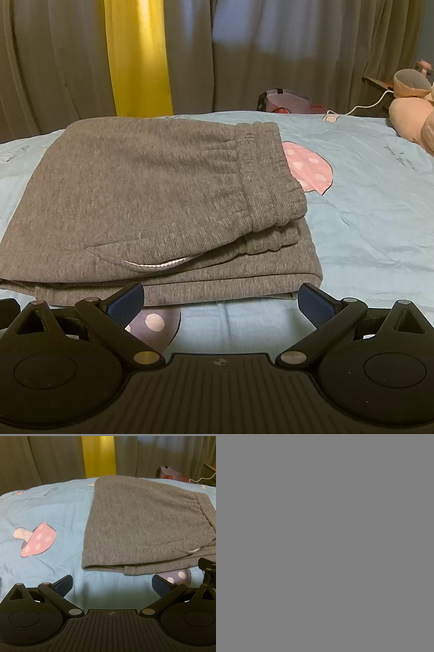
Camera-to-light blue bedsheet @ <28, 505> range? I'd say 38.9 centimetres.
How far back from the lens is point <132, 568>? 22.4 centimetres.
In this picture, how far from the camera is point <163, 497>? I'd say 29.0 centimetres.
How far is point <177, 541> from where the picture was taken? It's roughly 21.5 centimetres from the lens.
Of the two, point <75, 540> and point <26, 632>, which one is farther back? Farther: point <75, 540>
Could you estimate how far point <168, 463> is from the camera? 108.9 centimetres, roughly.
